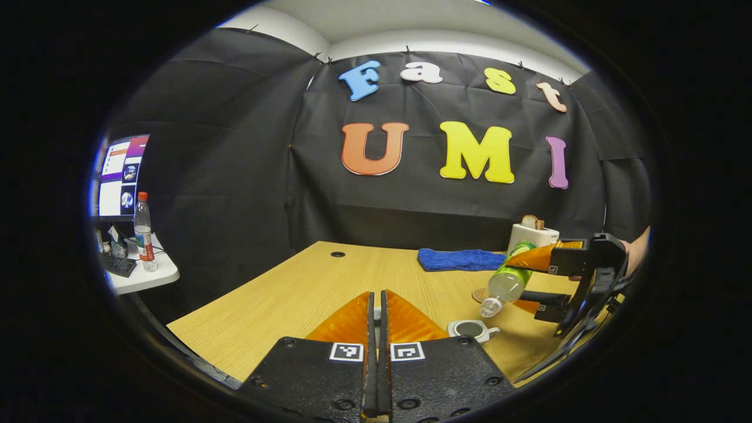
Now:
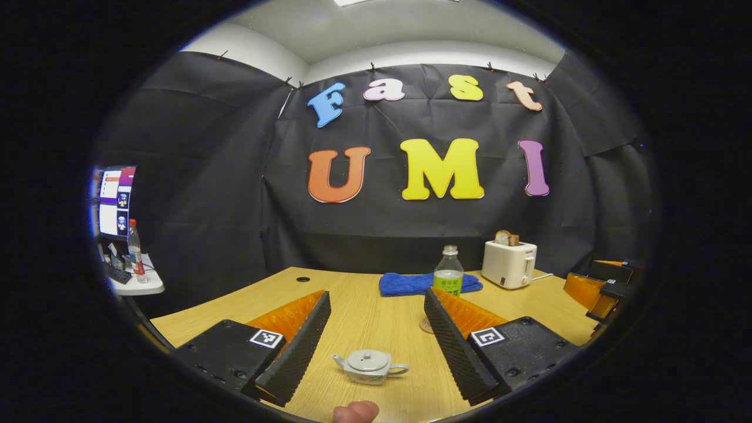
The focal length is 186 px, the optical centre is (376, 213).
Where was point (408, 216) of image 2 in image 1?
[444, 193]
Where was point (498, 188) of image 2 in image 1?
[526, 177]
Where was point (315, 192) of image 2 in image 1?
[349, 163]
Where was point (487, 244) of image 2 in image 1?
[515, 226]
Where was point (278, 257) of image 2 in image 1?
[304, 230]
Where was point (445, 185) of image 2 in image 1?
[480, 167]
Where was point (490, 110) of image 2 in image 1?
[522, 104]
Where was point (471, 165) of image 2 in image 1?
[504, 152]
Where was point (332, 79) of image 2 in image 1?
[364, 56]
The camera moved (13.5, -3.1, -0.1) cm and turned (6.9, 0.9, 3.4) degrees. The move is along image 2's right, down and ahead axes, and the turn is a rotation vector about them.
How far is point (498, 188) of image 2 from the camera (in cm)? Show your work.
Match in image 1: (526, 177)
Lens distortion: too large to triangulate
Depth by eye ≈ 61.8 cm
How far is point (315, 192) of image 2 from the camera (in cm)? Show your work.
Match in image 1: (349, 163)
Lens distortion: too large to triangulate
Depth by eye ≈ 80.2 cm
